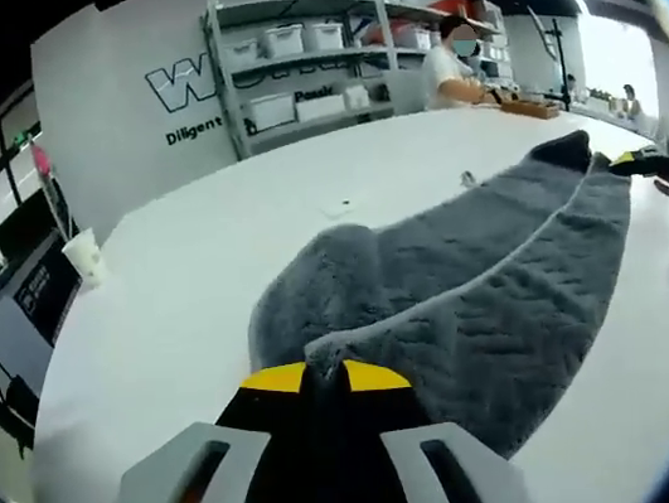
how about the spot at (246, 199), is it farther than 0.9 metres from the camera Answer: no
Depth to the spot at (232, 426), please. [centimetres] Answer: roughly 6.1 centimetres
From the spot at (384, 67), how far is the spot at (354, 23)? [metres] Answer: roughly 0.650 metres
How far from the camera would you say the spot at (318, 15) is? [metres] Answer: roughly 1.976 metres
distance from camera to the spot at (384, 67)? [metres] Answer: roughly 2.512 metres
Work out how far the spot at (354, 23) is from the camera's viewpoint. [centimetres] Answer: roughly 218.9 centimetres
